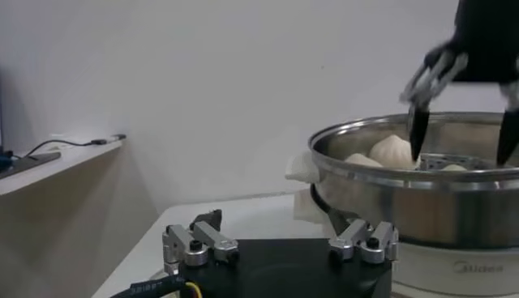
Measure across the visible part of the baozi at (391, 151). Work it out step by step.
Physical span ~ 6.8 cm
Edge pixels: (376, 143), (417, 165)
Apparent span = sqrt((417 - 376)**2 + (165 - 143)**2) = 47 px
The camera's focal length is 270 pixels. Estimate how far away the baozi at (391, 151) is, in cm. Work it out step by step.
Depth = focal length * physical span / apparent span = 270 * 6.8 / 47 = 39.1 cm
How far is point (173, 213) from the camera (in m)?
0.708
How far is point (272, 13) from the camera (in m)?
0.614
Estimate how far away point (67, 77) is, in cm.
68.4
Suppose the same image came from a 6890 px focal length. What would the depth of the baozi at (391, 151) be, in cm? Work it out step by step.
Depth = focal length * physical span / apparent span = 6890 * 6.8 / 47 = 996.9 cm
